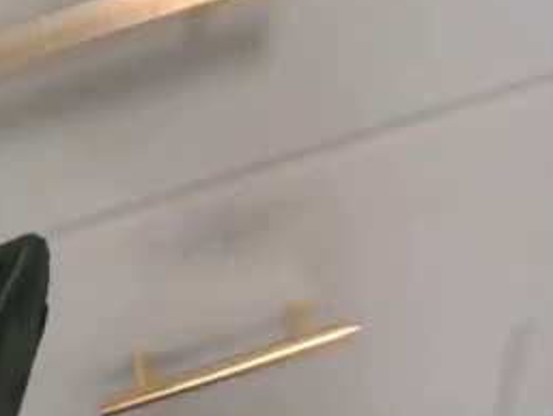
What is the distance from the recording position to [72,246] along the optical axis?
0.874 feet

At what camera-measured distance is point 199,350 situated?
1.125 feet

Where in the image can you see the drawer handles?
(65, 26)

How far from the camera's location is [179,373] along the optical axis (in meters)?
0.354

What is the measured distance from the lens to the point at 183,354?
34.2 cm

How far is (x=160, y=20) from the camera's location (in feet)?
0.688

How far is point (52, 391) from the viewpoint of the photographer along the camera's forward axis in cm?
33.9

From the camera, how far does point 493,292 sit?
15.27 inches
